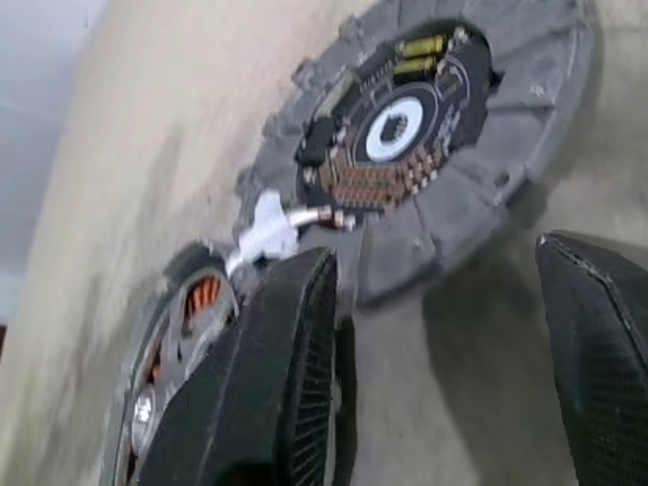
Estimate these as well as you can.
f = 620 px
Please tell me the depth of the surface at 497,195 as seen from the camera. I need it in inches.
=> 4.0
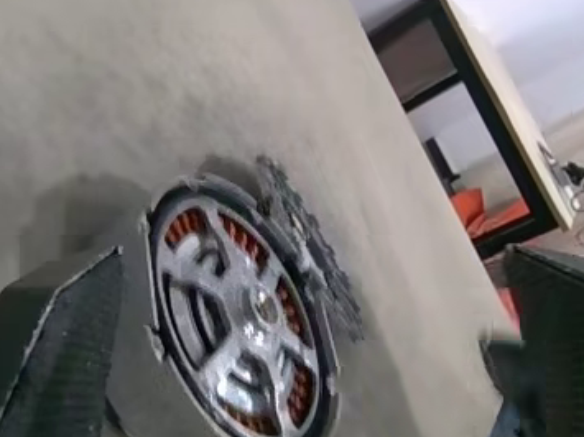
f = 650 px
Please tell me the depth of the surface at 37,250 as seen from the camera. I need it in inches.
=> 5.8
